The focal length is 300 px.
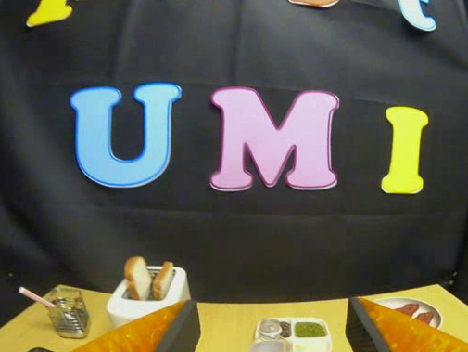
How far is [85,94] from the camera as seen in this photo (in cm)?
76.7

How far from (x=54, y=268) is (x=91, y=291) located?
14.0cm

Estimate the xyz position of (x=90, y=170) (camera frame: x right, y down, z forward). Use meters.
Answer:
(-0.397, -0.018, 0.771)

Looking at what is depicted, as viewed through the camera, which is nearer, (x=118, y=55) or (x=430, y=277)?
(x=118, y=55)

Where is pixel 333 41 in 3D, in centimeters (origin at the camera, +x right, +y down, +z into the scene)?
(29.2, -48.3, 82.2)

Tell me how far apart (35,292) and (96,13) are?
101.2 centimetres

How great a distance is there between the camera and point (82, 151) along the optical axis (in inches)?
30.27

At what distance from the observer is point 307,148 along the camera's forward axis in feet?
2.67

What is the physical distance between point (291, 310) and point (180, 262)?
0.33m

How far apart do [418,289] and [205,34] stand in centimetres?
104.0

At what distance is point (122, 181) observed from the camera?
781 millimetres

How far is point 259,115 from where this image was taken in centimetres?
80.2

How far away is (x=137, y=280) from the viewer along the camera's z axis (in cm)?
50.4

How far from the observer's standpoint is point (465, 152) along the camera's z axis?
85.6cm

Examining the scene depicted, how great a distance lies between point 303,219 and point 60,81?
852mm

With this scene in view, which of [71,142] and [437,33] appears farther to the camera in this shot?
[437,33]

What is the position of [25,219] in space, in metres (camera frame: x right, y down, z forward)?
(-0.635, 0.143, 0.749)

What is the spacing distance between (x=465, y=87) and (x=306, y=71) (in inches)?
25.73

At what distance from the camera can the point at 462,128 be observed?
853 mm

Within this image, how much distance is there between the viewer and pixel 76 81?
765 millimetres
